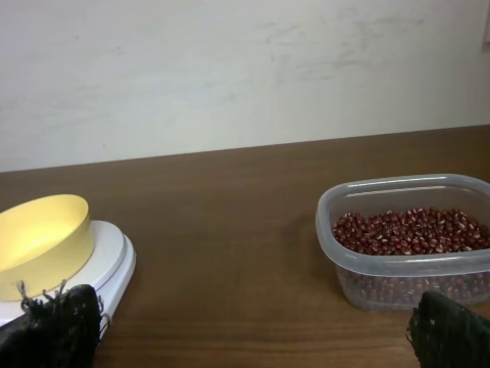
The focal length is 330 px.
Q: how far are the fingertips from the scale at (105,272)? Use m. Right now, the scale at (105,272) is 0.274m from the gripper tips.
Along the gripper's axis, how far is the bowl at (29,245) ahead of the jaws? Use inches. The forward distance from the fingertips along the gripper's axis to the bowl at (29,245) is 8.7in.
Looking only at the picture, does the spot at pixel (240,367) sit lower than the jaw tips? Yes.
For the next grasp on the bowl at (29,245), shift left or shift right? Relative to the gripper, the bowl at (29,245) is on the left.
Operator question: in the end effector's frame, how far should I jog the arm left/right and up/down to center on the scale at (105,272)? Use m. In gripper coordinates, pointing the fingers straight at the scale at (105,272) calls for a shift of 0.151m left and 0.139m down.
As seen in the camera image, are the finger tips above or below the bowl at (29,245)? In the camera image, the finger tips are below the bowl at (29,245).
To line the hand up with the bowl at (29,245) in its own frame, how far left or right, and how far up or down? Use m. Aligning the claw with the bowl at (29,245) in the gripper's frame takes 0.250m left and 0.136m down.
